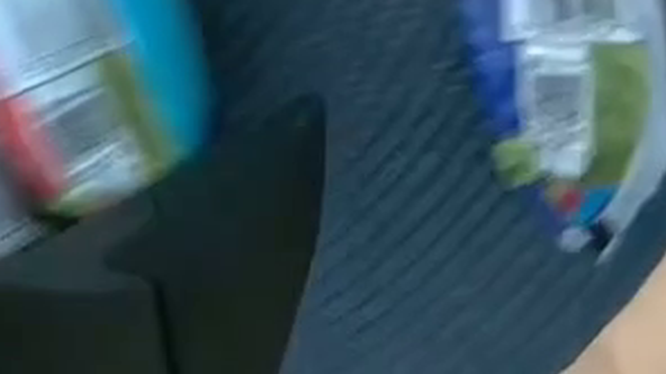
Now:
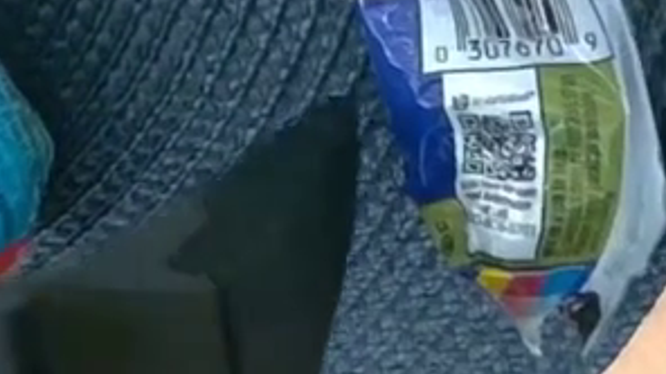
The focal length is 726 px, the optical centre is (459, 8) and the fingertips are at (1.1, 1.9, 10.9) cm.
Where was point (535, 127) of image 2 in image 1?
[584, 86]
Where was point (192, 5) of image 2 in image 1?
out of view
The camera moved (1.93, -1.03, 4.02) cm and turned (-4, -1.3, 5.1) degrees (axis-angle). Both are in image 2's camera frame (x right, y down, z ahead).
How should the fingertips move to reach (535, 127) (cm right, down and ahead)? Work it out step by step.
In image 1: (584, 86)
Lens distortion: small
Without the rotation = (584, 86) rotated by (4, 1.3, -5.1) degrees = (605, 23)
Disparity in y = 23 - 127 = -104 px
Pixels from centre = 23 - 8 = 15 px
Depth = (focal length * move down - pixels from centre * move ahead) / disparity = (726 * (-1.03) - 15 * 4.02) / (-104) = (-747.78 - 60.3) / (-104) = -808.08 / (-104) = 7.8 cm
Right of the camera = (x - centre x) * depth / focal length = (535 - 459) * 7.8 / 726 = 0.8 cm
Down from the camera = (y - centre y) * depth / focal length = (127 - 8) * 7.8 / 726 = 1.3 cm
From the fingertips = (right, down, depth) - fingertips = (0.8, 1.3, 7.8) - (1.1, 1.9, 10.9) = (-0.3, -0.6, -3.1) cm
Between the fingers? maybe
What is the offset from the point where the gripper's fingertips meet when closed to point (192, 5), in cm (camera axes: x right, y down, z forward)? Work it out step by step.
In image 1: out of view, so can't triangulate
Depth by eye ≈ 11.5 cm
Right of the camera = (x - centre x) * depth / focal length = (192 - 459) * 11.5 / 726 = -4.2 cm
Down from the camera = (y - centre y) * depth / focal length = (5 - 8) * 11.5 / 726 = 0.0 cm
From the fingertips = (right, down, depth) - fingertips = (-4.2, 0.0, 11.5) - (1.1, 1.9, 10.9) = (-5.3, -1.9, 0.6) cm
Between the fingers? no
